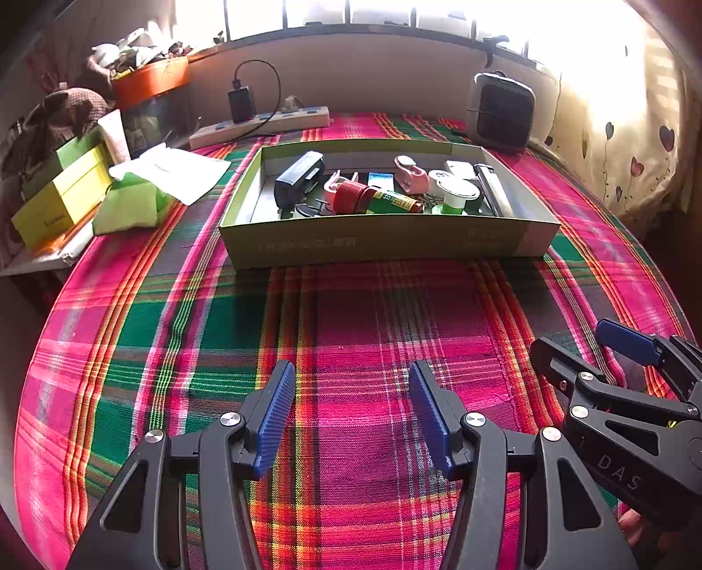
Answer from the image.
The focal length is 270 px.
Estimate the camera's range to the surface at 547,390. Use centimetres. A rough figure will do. Approximately 11 centimetres.
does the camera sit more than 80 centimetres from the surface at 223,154 nope
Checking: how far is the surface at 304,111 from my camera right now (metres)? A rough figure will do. Maybe 0.40 metres.
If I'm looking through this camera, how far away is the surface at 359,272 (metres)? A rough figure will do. I'd say 0.17 metres.
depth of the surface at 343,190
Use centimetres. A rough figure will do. Approximately 17 centimetres.
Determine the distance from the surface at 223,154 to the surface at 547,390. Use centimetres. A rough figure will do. Best guess: 46 centimetres.
